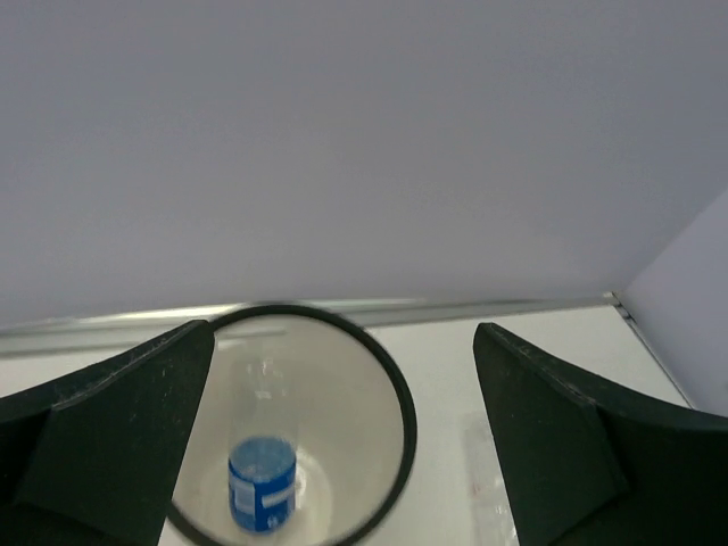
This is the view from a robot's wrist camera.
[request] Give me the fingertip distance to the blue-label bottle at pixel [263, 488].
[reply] The fingertips are 25.0 centimeters from the blue-label bottle at pixel [263, 488].
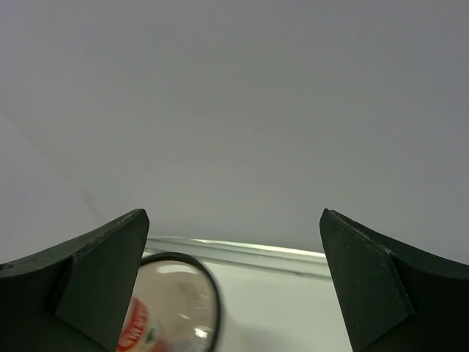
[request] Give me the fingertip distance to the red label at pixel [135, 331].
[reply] The fingertips are 29.5 centimeters from the red label at pixel [135, 331].
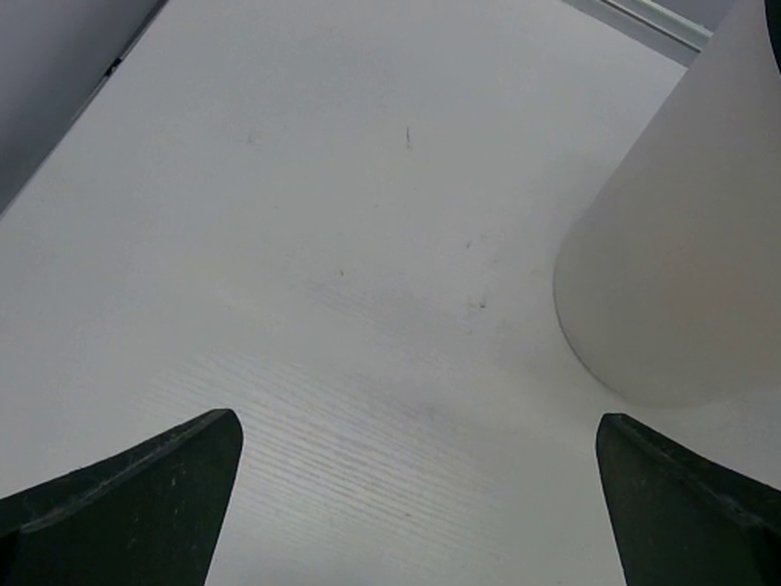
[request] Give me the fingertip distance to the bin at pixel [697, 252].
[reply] The fingertips are 16.8 centimeters from the bin at pixel [697, 252].
